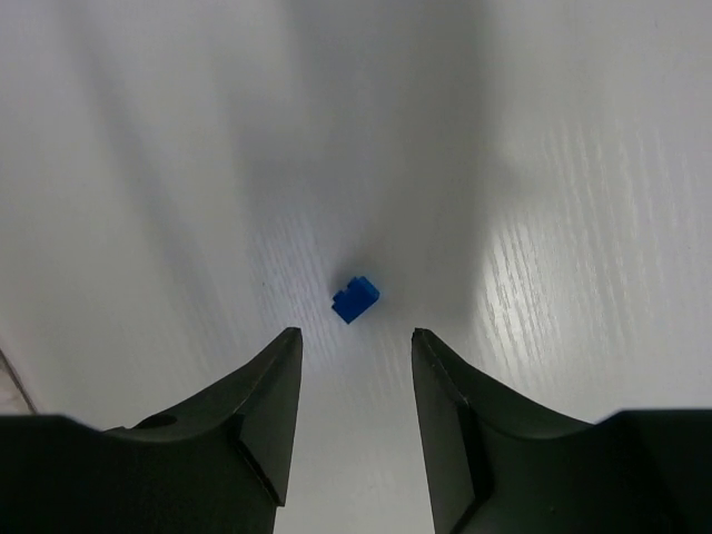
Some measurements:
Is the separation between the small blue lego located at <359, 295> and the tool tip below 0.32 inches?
no

